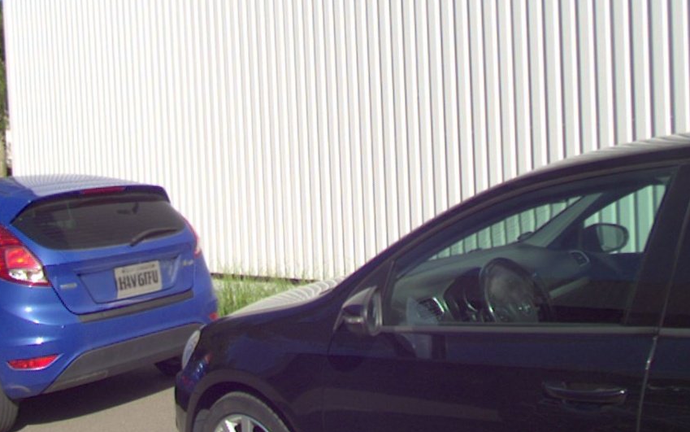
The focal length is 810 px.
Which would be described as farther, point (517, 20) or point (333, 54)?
point (333, 54)

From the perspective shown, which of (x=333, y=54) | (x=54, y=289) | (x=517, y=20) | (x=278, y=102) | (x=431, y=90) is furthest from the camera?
(x=278, y=102)

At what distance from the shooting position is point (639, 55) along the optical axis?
21.5 ft

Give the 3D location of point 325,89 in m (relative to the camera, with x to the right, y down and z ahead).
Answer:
(-0.22, -1.33, 8.69)

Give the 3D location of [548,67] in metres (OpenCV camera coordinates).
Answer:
(1.75, -1.25, 7.10)

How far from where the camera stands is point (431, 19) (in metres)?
7.80

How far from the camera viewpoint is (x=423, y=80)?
7.90m

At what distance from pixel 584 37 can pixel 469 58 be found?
1.10m

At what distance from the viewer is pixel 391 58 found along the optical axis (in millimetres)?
8109

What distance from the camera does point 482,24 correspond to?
24.4 ft

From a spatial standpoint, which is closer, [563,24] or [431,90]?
[563,24]

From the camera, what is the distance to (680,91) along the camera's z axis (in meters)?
6.43

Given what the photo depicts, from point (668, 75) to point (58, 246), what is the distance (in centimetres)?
472

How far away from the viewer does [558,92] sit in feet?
23.1

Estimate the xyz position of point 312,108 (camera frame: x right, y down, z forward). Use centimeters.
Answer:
(-36, -114, 881)

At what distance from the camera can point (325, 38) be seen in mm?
8703

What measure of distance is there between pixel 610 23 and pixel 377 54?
7.78 ft

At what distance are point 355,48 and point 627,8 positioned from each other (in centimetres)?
277

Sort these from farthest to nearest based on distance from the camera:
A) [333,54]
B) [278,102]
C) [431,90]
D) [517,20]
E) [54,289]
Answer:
[278,102], [333,54], [431,90], [517,20], [54,289]

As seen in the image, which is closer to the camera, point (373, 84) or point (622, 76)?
point (622, 76)

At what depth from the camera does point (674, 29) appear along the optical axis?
21.0 feet

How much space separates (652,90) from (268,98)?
425 cm

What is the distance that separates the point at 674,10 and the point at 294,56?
4028 mm
